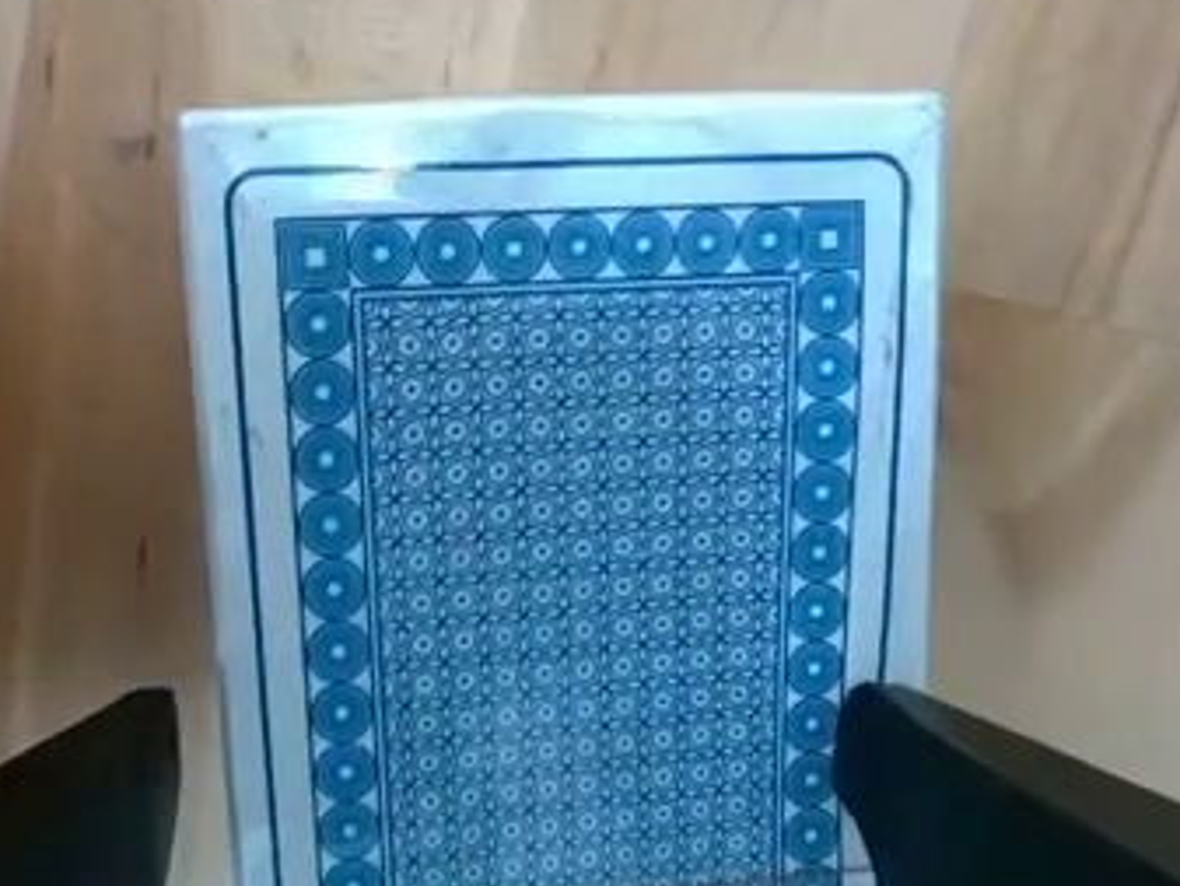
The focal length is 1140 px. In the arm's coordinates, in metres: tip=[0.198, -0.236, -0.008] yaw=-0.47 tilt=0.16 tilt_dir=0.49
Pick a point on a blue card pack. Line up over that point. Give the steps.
Blue card pack: at (561, 576)
Spot straight below the gripper: (531, 730)
Error right in the picture: about 0.001 m
Error up in the picture: about 0.018 m
Picture right, in the arm's axes = (cos(yaw), sin(yaw)) = (cos(-0.47), sin(-0.47)) = (0.892, -0.453)
Picture up, in the arm's axes = (-sin(yaw), cos(yaw)) = (0.453, 0.892)
Move = error right * picture right + error up * picture up = 0.001 * (0.892, -0.453) + 0.018 * (0.453, 0.892) = (0.009, 0.016) m
Target = tip + move = (0.198, -0.236) + (0.009, 0.016) = (0.207, -0.220) m
Length of the move = sqrt(0.009^2 + 0.016^2) = 0.018 m
Lined up already (within 0.02 m)? 0.018 < 0.02, so yes
